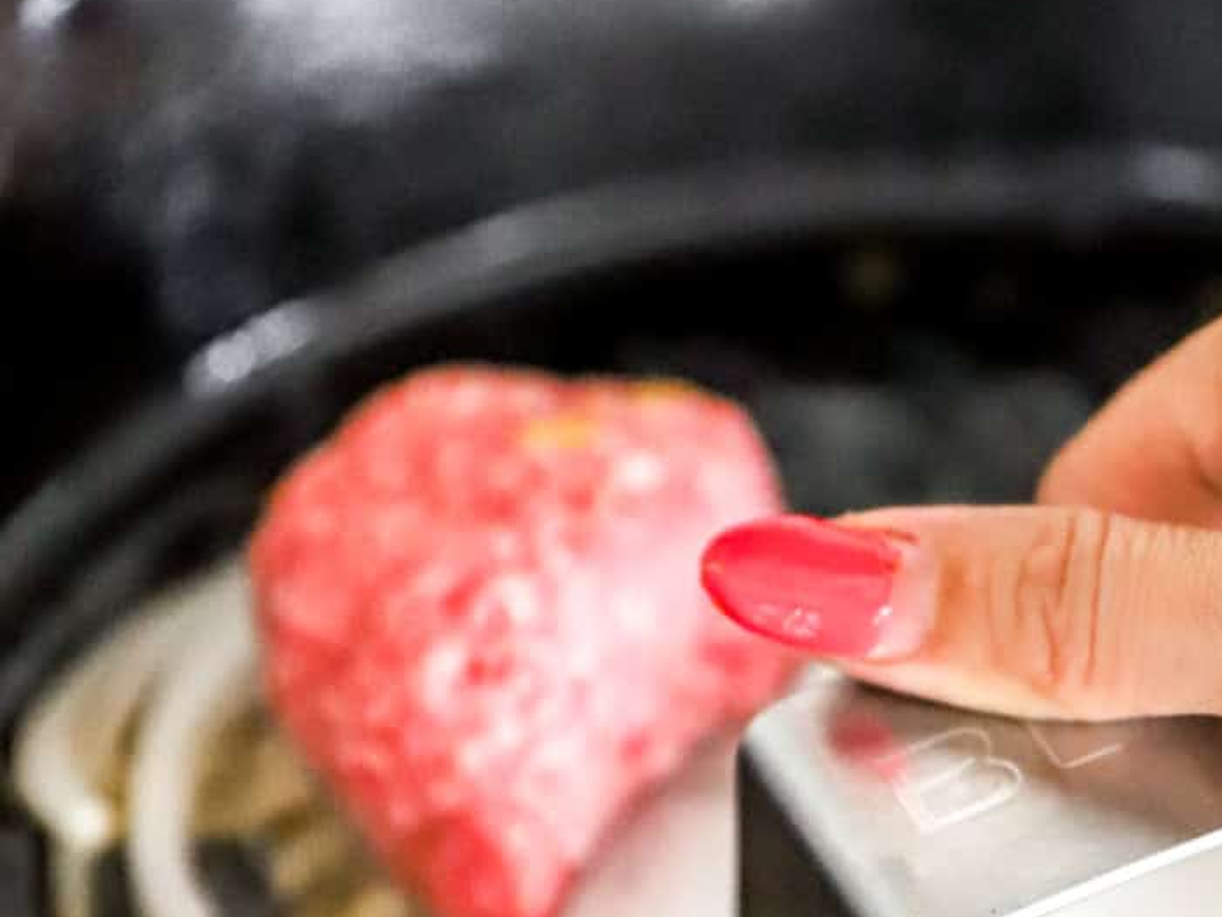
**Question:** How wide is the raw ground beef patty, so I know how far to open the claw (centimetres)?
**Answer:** 5.5 centimetres

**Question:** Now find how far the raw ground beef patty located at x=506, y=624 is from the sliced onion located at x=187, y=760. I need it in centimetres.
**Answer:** 5.8 centimetres

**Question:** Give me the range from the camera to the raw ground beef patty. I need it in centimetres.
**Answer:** 48.4 centimetres

